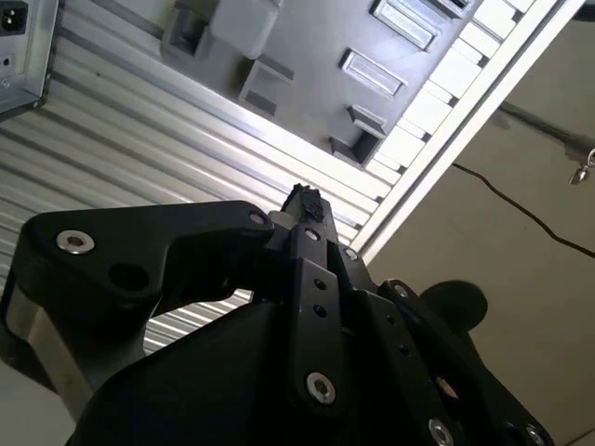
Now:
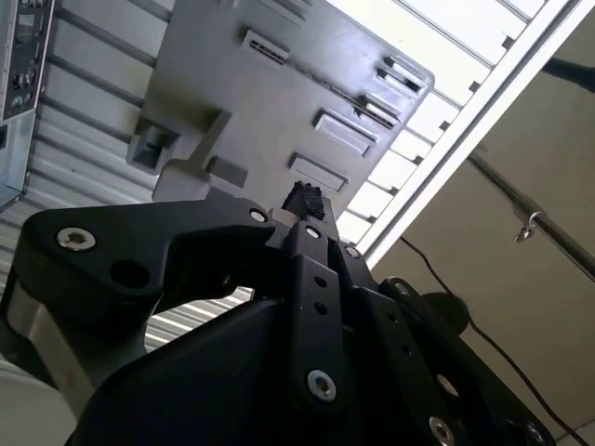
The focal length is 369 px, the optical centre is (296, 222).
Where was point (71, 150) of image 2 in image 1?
[96, 47]
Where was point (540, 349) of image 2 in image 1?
[560, 342]
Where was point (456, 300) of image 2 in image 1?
[472, 288]
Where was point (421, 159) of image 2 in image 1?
[485, 61]
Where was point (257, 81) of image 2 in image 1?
out of view
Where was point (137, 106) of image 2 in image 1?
out of view
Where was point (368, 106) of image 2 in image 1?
out of view
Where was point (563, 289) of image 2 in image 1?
[586, 278]
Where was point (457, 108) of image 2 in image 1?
out of view
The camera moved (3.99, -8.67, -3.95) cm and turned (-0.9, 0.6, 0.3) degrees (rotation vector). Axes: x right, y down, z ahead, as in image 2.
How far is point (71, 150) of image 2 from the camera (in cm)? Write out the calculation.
Match in image 1: (96, 47)
Lens distortion: small
With the camera's turn undone = (96, 47) rotated by (0.9, -0.6, -0.3) degrees = (88, 40)
Disparity in y = 40 - 150 = -110 px
Pixels from centre = 40 - 222 = -182 px
Depth = (focal length * move down - pixels from centre * move ahead) / disparity = (369 * (-8.67) - (-182) * (-3.95)) / (-110) = (-3199.23 - 718.9) / (-110) = -3918.13 / (-110) = 35.6 cm
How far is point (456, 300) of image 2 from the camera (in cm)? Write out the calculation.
Match in image 1: (472, 288)
Lens distortion: small
With the camera's turn undone = (472, 288) rotated by (0.9, -0.6, -0.3) degrees = (467, 281)
Disparity in y = 281 - 300 = -19 px
Pixels from centre = 281 - 222 = 59 px
Depth = (focal length * move down - pixels from centre * move ahead) / disparity = (369 * (-8.67) - 59 * (-3.95)) / (-19) = (-3199.23 - (-233.05)) / (-19) = -2966.18 / (-19) = 156.1 cm
